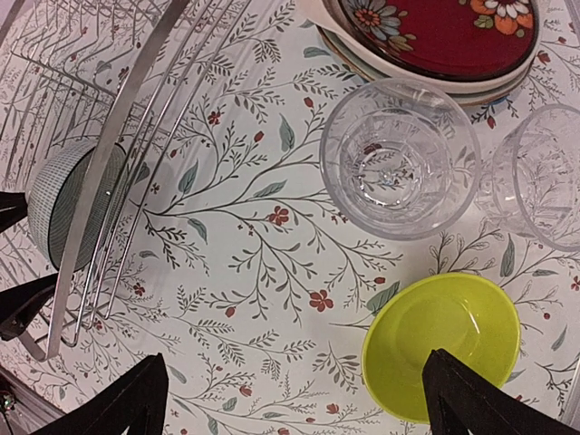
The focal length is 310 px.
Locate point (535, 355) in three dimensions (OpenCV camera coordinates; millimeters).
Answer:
(218, 125, 197)

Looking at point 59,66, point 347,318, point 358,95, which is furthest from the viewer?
point 59,66

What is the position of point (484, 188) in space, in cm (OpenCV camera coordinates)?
(14.7, -2.1, 20.4)

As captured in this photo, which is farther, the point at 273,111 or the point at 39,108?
the point at 39,108

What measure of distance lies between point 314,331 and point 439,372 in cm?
16.7

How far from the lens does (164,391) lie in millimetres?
91

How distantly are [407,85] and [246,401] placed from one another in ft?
0.94

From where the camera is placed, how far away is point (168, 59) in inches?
10.80

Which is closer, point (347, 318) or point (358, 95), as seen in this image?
point (358, 95)

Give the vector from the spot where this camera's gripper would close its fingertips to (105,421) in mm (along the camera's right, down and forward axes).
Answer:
(-47, -1, -38)

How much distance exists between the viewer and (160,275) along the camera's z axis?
0.27 meters

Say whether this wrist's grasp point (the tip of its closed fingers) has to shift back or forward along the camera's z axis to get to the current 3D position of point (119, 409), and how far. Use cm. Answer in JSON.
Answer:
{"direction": "back", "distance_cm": 3.1}

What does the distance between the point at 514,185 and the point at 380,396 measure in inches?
6.17

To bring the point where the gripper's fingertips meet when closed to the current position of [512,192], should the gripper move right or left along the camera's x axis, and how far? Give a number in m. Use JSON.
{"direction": "right", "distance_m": 0.115}

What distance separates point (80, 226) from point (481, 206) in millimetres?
286

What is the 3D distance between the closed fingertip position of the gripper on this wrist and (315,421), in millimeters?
200

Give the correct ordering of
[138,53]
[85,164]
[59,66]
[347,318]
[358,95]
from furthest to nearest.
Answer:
[59,66] → [138,53] → [347,318] → [85,164] → [358,95]

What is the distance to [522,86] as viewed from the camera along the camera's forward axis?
0.20 m

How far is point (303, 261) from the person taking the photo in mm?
243

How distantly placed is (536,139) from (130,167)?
0.38 m

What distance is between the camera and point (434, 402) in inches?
3.22

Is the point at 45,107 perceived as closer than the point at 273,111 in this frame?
No

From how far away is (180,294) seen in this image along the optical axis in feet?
0.88

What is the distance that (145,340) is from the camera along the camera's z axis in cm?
27.8

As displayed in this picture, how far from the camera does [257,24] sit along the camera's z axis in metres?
0.25

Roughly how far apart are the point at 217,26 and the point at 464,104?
0.24m

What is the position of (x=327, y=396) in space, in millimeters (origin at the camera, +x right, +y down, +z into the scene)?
(32, 157, 237)
